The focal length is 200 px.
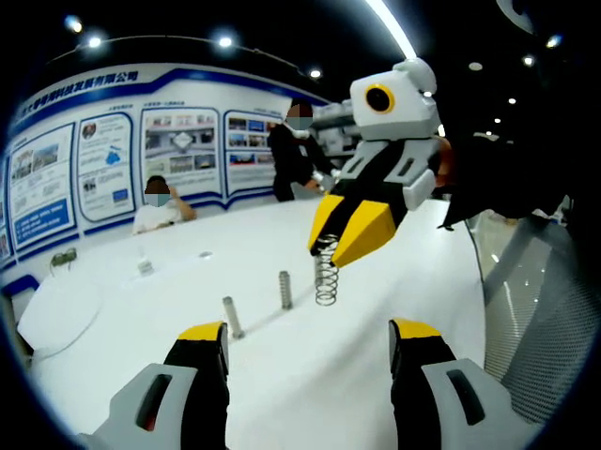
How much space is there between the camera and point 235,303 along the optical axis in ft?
0.933

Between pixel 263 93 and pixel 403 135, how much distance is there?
2.921 meters

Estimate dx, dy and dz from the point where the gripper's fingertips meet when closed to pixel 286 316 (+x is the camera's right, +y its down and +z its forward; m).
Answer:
(-0.028, 0.061, 0.139)

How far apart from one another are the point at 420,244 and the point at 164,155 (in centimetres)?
226.1

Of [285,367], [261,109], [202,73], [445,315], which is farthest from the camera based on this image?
[261,109]

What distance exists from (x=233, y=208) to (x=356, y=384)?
8.090 feet

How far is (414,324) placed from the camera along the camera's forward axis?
0.294 ft

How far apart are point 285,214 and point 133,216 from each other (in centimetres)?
171.2

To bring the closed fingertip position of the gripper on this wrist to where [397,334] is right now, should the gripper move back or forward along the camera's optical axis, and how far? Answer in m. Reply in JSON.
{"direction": "back", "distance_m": 0.031}

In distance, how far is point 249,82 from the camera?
2091mm

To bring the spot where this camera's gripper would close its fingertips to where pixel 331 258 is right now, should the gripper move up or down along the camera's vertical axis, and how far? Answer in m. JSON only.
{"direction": "up", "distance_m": 0.041}

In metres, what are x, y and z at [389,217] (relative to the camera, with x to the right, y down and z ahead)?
(0.053, -0.007, 0.116)

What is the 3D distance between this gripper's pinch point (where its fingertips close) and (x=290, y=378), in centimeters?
9.9

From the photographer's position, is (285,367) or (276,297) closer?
(285,367)

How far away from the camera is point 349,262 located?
120 mm

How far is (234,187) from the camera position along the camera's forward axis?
233.3 centimetres

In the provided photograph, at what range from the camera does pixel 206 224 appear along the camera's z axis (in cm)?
84.1

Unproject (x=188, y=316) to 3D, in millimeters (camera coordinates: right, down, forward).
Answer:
(-175, 130, 241)

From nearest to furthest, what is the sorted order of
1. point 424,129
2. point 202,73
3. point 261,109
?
point 424,129 → point 202,73 → point 261,109

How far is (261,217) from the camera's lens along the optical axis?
0.920 meters

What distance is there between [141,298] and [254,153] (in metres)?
2.478

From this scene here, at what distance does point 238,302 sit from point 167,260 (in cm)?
31.0

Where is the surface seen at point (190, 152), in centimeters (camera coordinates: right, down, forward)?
(-126.4, -85.2, 181.0)

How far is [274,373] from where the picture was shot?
0.531 feet

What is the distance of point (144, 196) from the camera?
1519 mm

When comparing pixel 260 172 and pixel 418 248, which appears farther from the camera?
pixel 260 172

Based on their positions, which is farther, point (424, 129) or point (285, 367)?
point (285, 367)
